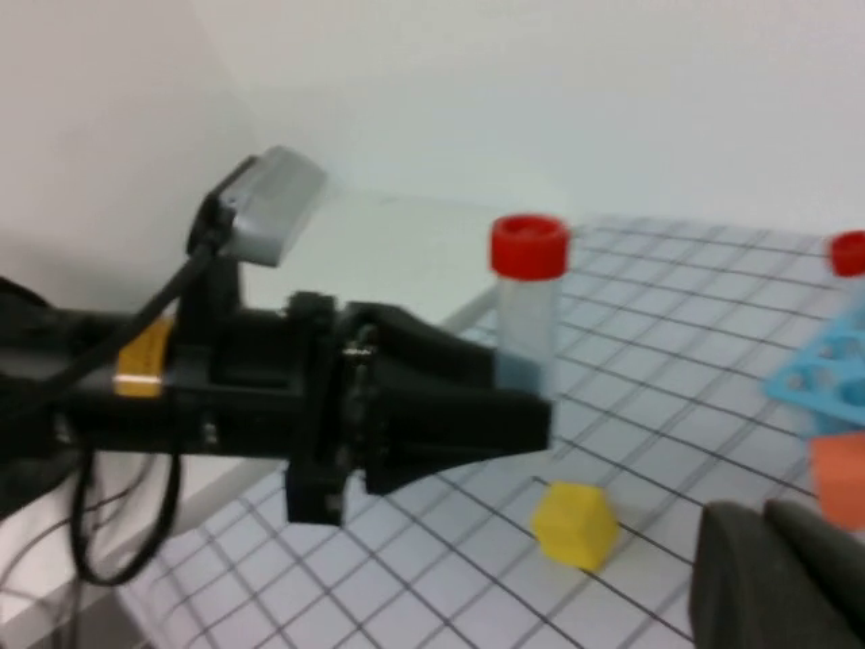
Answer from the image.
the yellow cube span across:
51 mm
